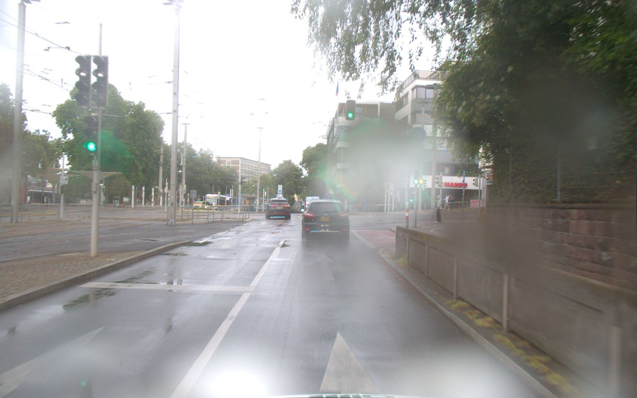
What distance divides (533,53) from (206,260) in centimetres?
829

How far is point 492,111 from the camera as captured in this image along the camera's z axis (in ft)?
36.8

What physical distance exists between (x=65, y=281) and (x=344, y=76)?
26.1 feet

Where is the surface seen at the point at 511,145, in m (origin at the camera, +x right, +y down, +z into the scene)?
(4.45, -1.13, 12.70)

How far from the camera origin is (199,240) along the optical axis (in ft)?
59.1

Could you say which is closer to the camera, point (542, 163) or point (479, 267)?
point (479, 267)

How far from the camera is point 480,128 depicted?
14.1 metres

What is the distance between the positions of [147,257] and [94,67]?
4.31 meters

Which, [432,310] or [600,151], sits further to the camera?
[600,151]

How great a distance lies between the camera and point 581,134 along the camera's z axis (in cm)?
936

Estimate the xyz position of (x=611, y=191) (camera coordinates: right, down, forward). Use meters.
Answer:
(4.50, -0.06, 8.38)

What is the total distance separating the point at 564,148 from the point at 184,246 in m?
10.6

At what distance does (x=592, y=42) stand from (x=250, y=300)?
21.6 ft

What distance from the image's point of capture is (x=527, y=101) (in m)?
10.7

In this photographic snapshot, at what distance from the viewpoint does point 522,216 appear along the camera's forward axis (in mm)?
11765

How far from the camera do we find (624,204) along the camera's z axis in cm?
796

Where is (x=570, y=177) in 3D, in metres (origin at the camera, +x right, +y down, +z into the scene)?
(4.51, -0.32, 9.81)

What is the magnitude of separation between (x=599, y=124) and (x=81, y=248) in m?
12.3

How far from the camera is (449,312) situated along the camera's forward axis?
7115 mm

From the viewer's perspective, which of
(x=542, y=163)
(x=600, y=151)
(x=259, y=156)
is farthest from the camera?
(x=259, y=156)

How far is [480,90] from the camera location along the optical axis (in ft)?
37.6

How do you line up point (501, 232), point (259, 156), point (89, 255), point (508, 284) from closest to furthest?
1. point (508, 284)
2. point (89, 255)
3. point (501, 232)
4. point (259, 156)
